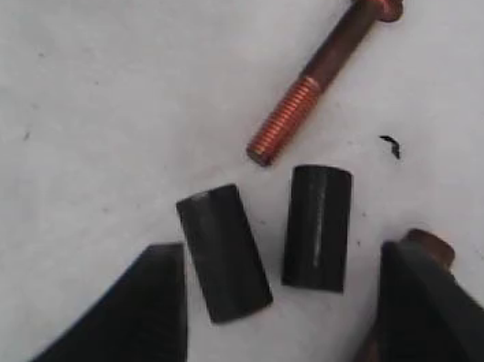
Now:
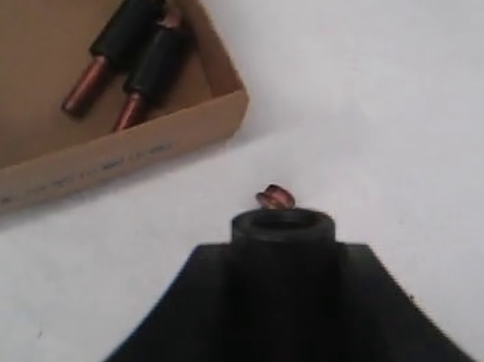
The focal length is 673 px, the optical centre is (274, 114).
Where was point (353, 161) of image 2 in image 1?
out of view
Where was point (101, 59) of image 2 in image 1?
out of view
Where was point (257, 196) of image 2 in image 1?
out of view
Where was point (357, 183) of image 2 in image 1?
out of view
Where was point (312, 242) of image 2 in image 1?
moved
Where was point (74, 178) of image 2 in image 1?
out of view
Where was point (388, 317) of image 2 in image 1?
on the gripper
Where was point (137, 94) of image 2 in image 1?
out of view
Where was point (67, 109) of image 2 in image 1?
out of view
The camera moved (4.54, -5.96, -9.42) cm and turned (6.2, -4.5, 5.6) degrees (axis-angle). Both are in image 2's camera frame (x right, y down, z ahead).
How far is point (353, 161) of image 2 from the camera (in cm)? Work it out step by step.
Match in image 1: out of view, so can't triangulate
Estimated depth ≈ 33.4 cm
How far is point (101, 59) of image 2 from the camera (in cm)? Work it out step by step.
Match in image 1: out of view, so can't triangulate
Estimated depth ≈ 31.4 cm
